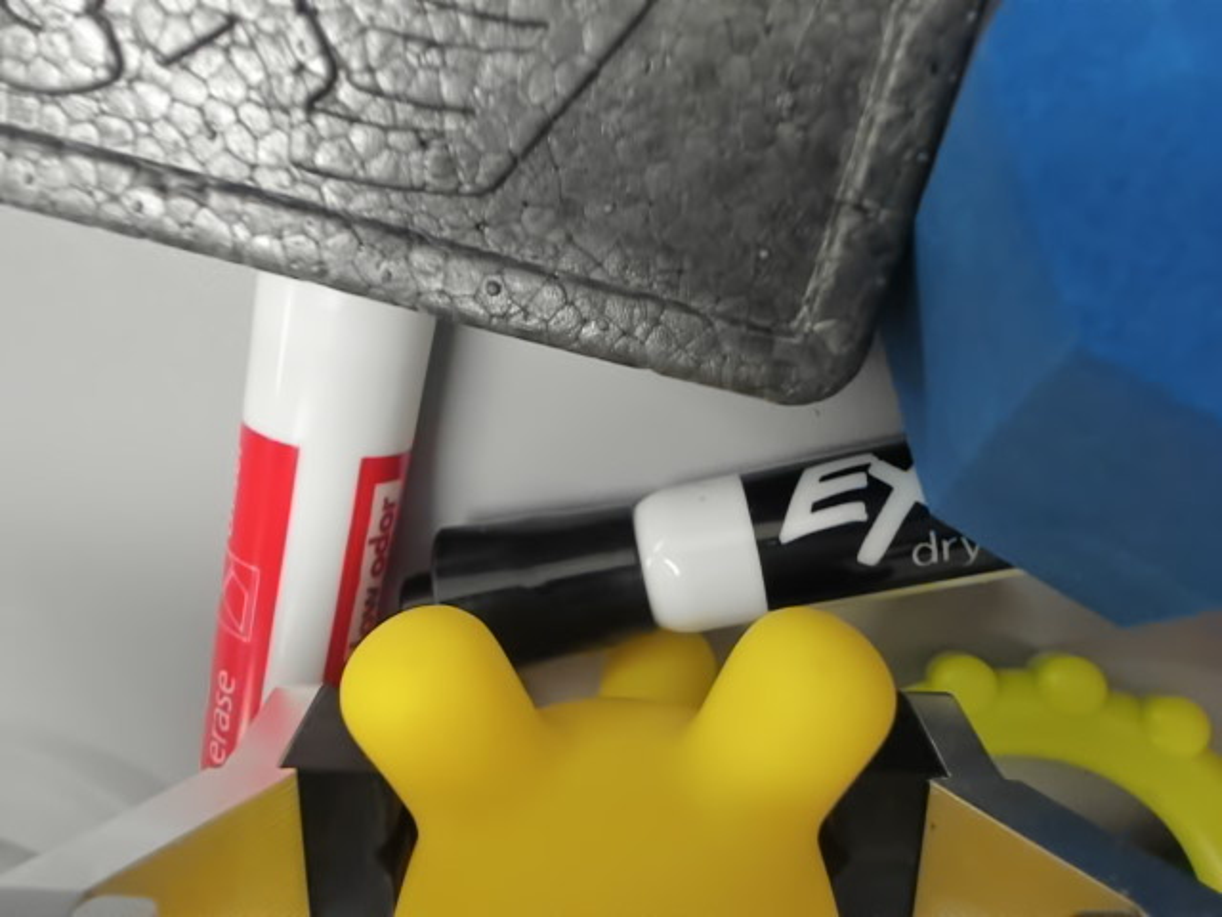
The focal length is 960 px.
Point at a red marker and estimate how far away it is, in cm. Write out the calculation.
Position in the image: (337, 367)
Edges: (234, 520), (389, 539)
Apparent size = sqrt((389 - 234)^2 + (539 - 520)^2) = 156 px
Actual size ≈ 1.6 cm
Distance = focal length * actual size / apparent size = 960 * 1.6 / 156 = 9.8 cm
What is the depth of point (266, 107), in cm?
8.3
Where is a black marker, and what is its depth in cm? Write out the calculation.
Position in the image: (707, 554)
Edges: (686, 485), (713, 628)
Apparent size = sqrt((713 - 686)^2 + (628 - 485)^2) = 146 px
Actual size ≈ 1.6 cm
Distance = focal length * actual size / apparent size = 960 * 1.6 / 146 = 10.5 cm
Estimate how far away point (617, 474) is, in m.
0.116
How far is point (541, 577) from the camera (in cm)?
10.6
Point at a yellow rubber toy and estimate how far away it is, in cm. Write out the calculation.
Position in the image: (652, 797)
Edges: (373, 761), (867, 761)
Apparent size = 867 - 373 = 494 px
Actual size ≈ 4.6 cm
Distance = focal length * actual size / apparent size = 960 * 4.6 / 494 = 8.9 cm
